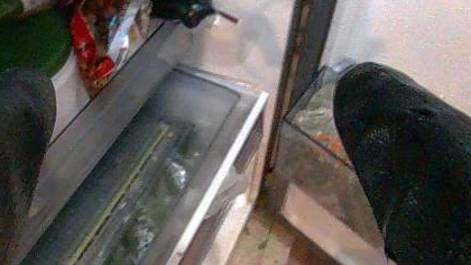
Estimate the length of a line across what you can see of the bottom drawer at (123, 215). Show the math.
Physical size ~ 13.9 cm
Opposite edges: (79, 187), (183, 253)
Size in pixels = sqrt((183 - 79)**2 + (253 - 187)**2) = 123 px
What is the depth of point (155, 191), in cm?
53.8
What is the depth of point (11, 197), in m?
0.07
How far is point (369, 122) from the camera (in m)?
0.09
